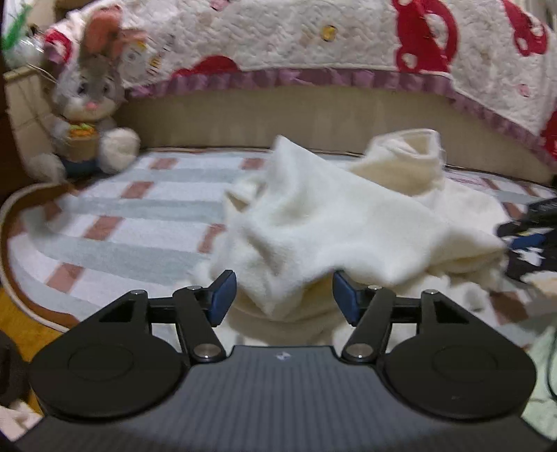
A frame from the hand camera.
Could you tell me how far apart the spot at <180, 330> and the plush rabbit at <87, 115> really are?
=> Looks like 63.3cm.
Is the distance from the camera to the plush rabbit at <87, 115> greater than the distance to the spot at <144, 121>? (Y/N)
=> N
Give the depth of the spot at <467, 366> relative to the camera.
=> Maybe 4.5cm.
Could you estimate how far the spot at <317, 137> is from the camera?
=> The spot at <317, 137> sits about 63.2cm away.
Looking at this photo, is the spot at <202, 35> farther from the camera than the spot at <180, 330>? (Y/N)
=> Y
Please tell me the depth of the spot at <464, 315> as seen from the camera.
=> The camera is 7.2cm from the spot at <464, 315>.
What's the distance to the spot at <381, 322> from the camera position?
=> It's 7.5cm away.
